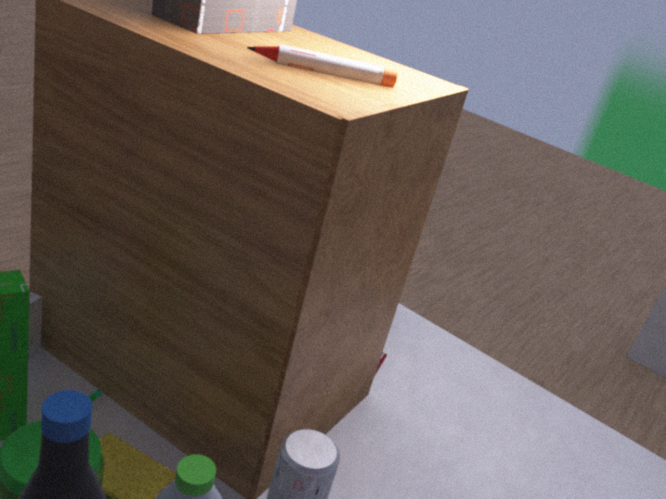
distance from the spot at (653, 370) to the marker at (329, 65)? ~229.5 cm
I'm trying to figure out if the spot at (657, 384) or the marker at (329, 65) is closer to the camera. Which? The marker at (329, 65), it seems.
How far does the camera sit from the spot at (218, 239)? Close to 59.9 cm.
Please report the distance between the lens and the spot at (400, 197). About 65.8 cm from the camera.
The spot at (653, 370) vs the spot at (193, 318), which is nearer the lens? The spot at (193, 318) is closer to the camera.
Distance of the spot at (147, 52) from the lens? 58.0 cm or so.
Work out how far the spot at (657, 384) is from the spot at (193, 318). They're about 221.5 cm apart.
Estimate depth: the spot at (331, 470). The depth is 57.0 cm.
